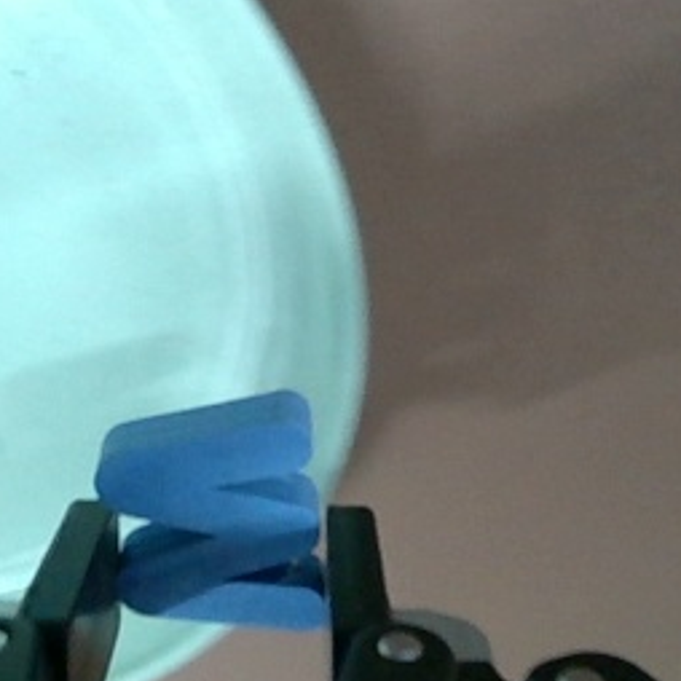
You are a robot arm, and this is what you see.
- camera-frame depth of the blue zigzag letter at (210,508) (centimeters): 14.6
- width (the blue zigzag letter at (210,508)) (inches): 1.1
